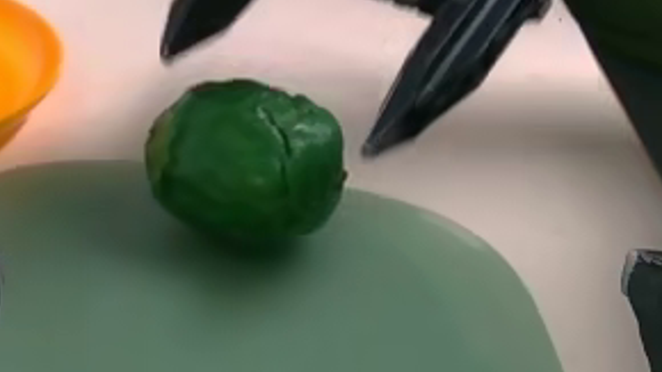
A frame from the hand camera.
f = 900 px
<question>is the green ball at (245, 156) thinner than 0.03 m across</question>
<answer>No</answer>
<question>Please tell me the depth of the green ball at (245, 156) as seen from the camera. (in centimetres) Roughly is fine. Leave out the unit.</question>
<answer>27</answer>
